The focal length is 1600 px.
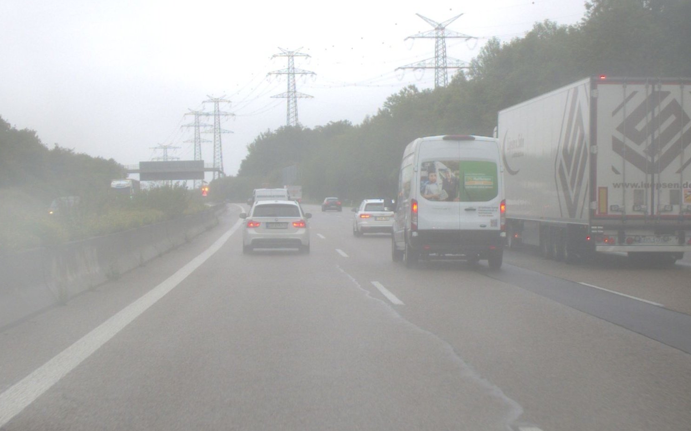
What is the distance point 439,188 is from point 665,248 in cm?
474

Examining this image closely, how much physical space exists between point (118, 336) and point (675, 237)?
17462mm

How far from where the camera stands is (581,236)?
32145mm

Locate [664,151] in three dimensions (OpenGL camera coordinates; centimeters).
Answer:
(636, 127, -3196)

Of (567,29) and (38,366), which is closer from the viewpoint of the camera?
(38,366)

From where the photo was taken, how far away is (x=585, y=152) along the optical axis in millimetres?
35310

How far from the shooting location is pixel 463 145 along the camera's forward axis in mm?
31445

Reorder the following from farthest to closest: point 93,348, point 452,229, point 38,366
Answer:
1. point 452,229
2. point 93,348
3. point 38,366

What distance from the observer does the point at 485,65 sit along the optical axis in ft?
105

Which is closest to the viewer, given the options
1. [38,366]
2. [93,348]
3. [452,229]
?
[38,366]

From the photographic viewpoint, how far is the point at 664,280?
32.0 m

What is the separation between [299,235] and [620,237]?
10.2 metres

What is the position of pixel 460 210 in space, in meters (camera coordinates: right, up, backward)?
(2.26, 0.09, -31.35)

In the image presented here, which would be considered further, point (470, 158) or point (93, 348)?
point (470, 158)

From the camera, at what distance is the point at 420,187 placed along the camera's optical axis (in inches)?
1255

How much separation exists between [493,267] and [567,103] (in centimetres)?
363

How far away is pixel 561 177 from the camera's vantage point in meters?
32.3

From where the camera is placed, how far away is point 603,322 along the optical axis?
32144mm

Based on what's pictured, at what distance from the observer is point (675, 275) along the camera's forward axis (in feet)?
105

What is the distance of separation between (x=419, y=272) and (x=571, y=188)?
356 cm

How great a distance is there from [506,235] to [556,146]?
217 centimetres

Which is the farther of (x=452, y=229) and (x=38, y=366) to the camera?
(x=452, y=229)

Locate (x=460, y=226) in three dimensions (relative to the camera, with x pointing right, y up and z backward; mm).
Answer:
(2254, -219, -31259)
